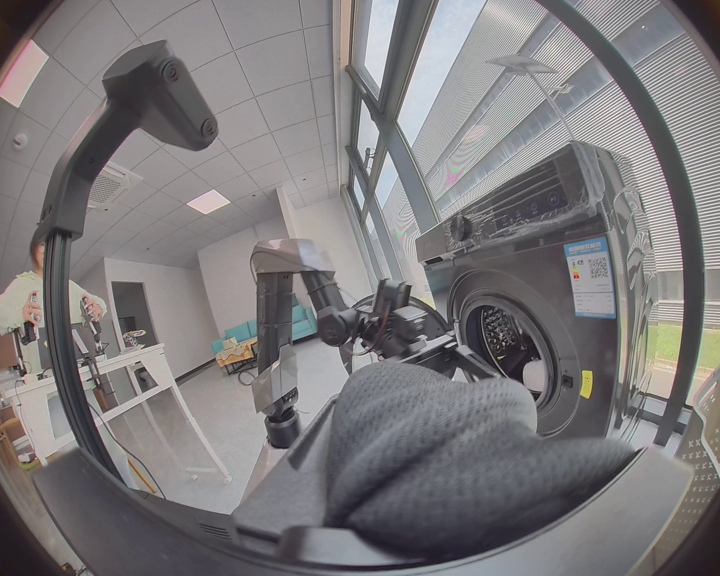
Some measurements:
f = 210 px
Query: Range to the point at column 260, row 385?
Result: 1.2 ft
Query: I want the one farther from the camera, the point at column 232, row 242 or the point at column 297, row 157.
Result: The point at column 232, row 242
Query: Out of the point at column 440, row 209 and the point at column 541, row 205, which one is the farther away?
Result: The point at column 440, row 209
Query: Which is the closer of the two, the point at column 341, row 209 or the point at column 505, row 354?
Result: The point at column 505, row 354
Query: Determine the distance from the point at column 341, row 209 to the point at column 260, row 385.
Result: 15.9 ft
Query: How far is the point at column 297, row 157 from the point at column 505, row 354?
Result: 12.4 ft
